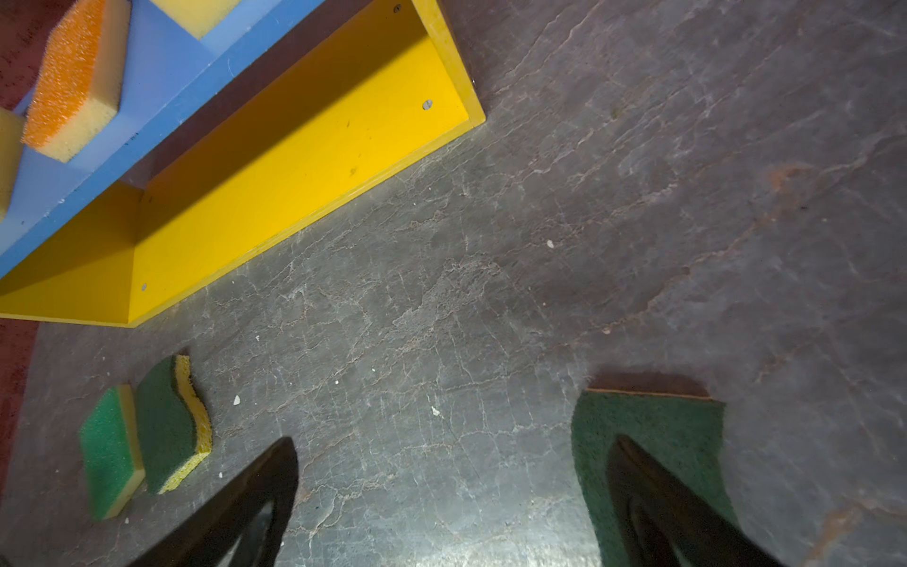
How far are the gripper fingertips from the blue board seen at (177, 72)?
0.250 meters.
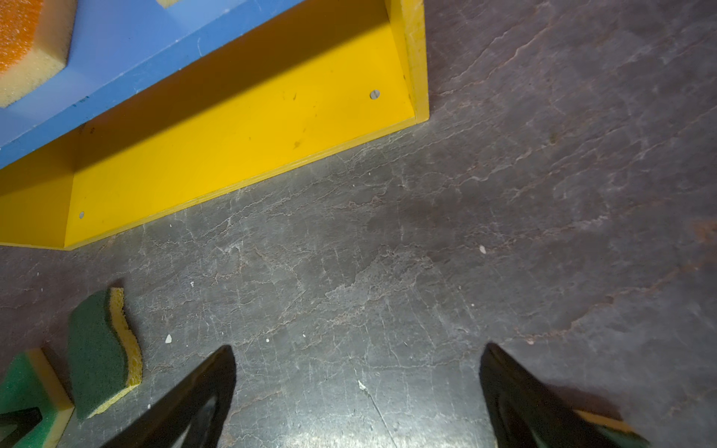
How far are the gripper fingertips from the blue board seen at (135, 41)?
0.195 meters.
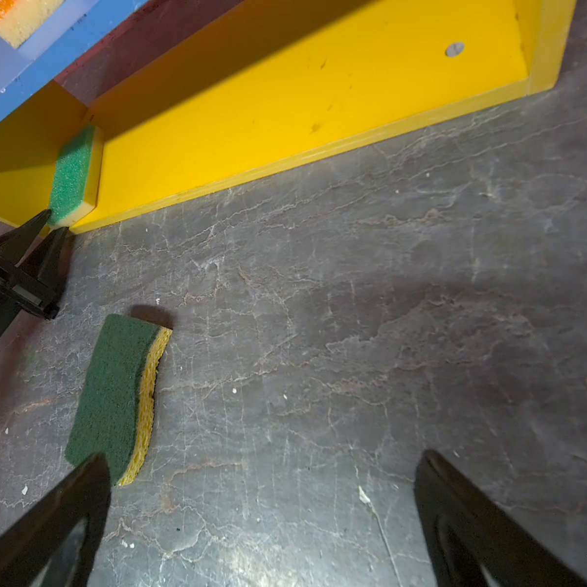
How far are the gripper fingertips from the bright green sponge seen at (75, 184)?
0.386 meters.
